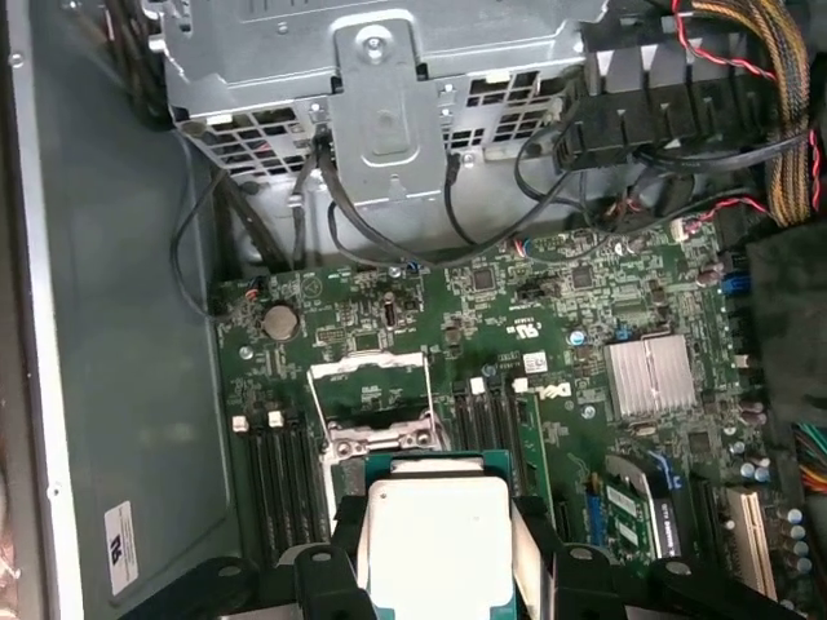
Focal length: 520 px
**Question:** If this photo were flipped left to right, which half would the finned alu heatsink appear in, right or left?
**Answer:** left

**Question:** If the finned alu heatsink is struck on the side facing toward the drive cage, which way does it get knocked from the camera's view, right or left?
**Answer:** right

**Question:** Turn the image upside down: which of the finned alu heatsink or the drive cage would now appear higher?
**Answer:** the finned alu heatsink

**Question:** Compared with the drive cage, does the finned alu heatsink have more room between it and the photo's top edge?
**Answer:** yes

